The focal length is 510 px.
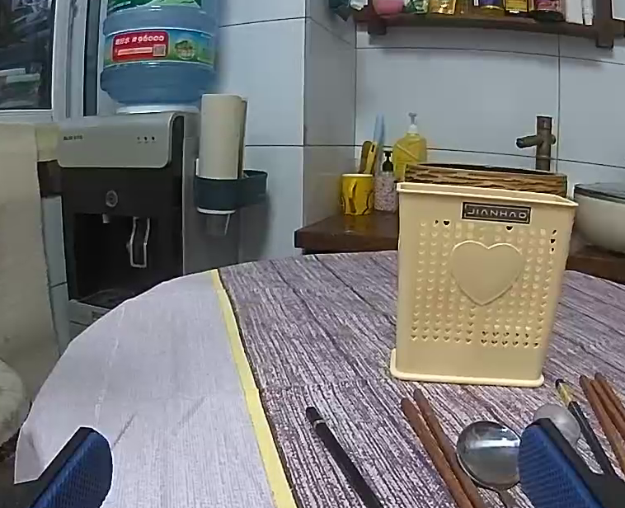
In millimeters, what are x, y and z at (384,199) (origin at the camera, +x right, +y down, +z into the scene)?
(190, -143, 1324)

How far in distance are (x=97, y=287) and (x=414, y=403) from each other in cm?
91.4

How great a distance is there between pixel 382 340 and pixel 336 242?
23.02 inches

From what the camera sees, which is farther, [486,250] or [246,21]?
[246,21]

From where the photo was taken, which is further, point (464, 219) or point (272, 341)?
point (272, 341)

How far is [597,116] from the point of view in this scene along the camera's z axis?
120.6 centimetres

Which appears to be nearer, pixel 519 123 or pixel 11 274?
pixel 11 274

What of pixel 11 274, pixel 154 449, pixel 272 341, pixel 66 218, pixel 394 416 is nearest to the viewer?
pixel 154 449

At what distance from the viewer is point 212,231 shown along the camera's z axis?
1.01 metres

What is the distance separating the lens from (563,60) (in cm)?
120.9

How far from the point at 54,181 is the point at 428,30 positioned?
41.94 inches

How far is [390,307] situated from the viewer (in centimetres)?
57.6

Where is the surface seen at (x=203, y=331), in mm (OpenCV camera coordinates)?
(-108, 76, 490)

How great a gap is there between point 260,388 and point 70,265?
0.83 m

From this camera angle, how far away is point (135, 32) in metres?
0.91

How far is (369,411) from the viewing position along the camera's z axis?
34.8 cm

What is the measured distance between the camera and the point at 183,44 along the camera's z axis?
94.8 centimetres

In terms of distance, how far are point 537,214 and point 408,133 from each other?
1052mm

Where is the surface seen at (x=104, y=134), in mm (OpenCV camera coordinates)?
(-414, -242, 932)

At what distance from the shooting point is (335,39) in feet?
4.05

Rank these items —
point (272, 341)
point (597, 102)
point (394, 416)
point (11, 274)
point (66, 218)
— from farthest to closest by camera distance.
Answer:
1. point (597, 102)
2. point (66, 218)
3. point (11, 274)
4. point (272, 341)
5. point (394, 416)

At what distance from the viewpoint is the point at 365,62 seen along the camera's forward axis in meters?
1.41

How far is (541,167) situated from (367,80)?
0.55 m
